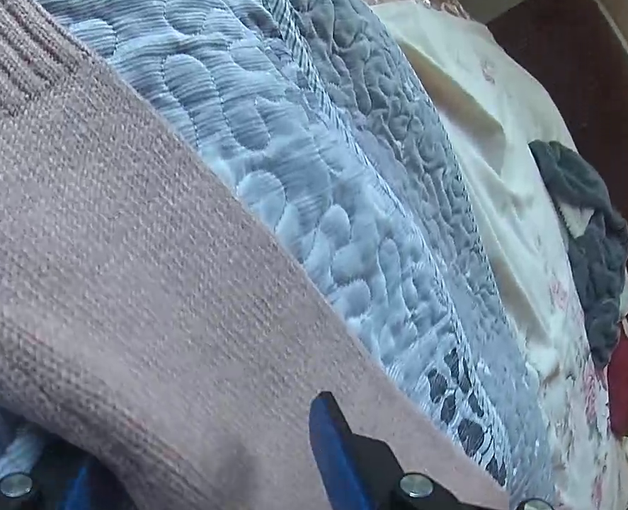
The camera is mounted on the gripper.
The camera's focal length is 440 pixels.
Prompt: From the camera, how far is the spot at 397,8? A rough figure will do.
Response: Estimated at 0.49 m.

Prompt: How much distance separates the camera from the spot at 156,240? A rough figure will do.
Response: It's roughly 0.11 m from the lens.

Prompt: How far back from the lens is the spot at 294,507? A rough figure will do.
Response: About 0.12 m.

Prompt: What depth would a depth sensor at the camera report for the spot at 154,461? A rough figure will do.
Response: Looks like 0.09 m.

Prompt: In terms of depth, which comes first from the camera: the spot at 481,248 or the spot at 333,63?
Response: Looks like the spot at 333,63.

